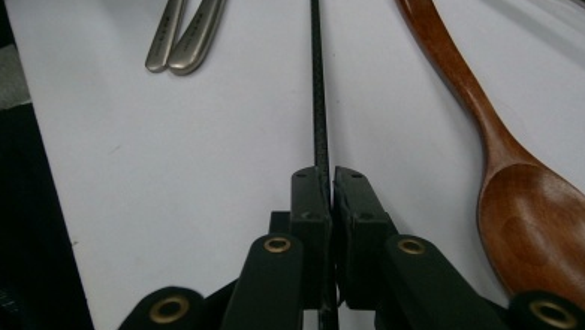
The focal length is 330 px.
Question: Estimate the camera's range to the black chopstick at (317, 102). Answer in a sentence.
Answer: The depth is 14 cm.

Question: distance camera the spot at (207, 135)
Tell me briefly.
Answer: Close to 15 cm.

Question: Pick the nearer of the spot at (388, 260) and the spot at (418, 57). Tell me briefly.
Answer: Closer: the spot at (388, 260)

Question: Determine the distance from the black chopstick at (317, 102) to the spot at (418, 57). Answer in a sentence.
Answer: The distance is about 6 cm.

